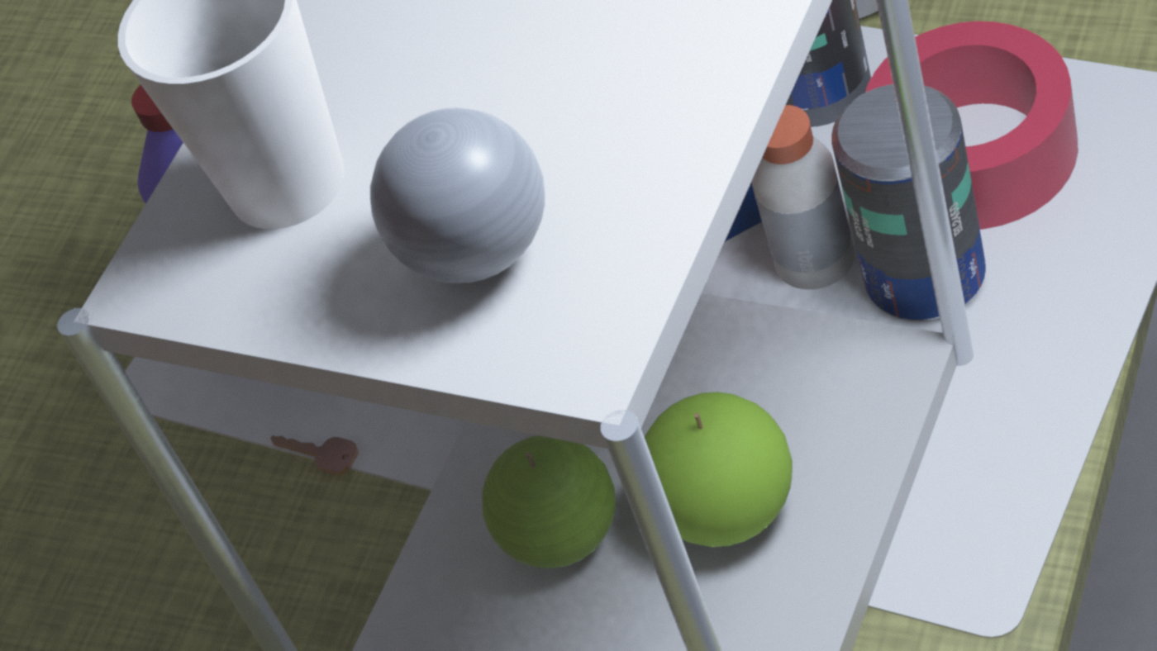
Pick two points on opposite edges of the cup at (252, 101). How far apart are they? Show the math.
Actual size: about 6.0 cm
Endpoints: (171, 125), (319, 82)
Size in pixels = sqrt((319 - 171)^2 + (125 - 82)^2) = 154 px
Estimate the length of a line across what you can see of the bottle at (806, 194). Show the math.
Actual size: about 4.4 cm
Endpoints: (758, 207), (839, 187)
Size in pixels = sqrt((839 - 758)^2 + (207 - 187)^2) = 83 px
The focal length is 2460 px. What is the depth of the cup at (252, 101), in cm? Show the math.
Depth = focal length * actual size / size in pixels = 2460 * 6.0 / 154 = 95.8 cm
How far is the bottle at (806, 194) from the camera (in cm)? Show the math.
Depth = focal length * actual size / size in pixels = 2460 * 4.4 / 83 = 130.4 cm
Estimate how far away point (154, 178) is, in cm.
131.4
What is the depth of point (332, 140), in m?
0.989
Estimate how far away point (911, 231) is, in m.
1.257
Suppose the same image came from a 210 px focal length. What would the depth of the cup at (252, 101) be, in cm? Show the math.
Depth = focal length * actual size / size in pixels = 210 * 6.0 / 154 = 8.2 cm
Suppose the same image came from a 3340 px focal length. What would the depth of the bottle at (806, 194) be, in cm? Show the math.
Depth = focal length * actual size / size in pixels = 3340 * 4.4 / 83 = 177.1 cm
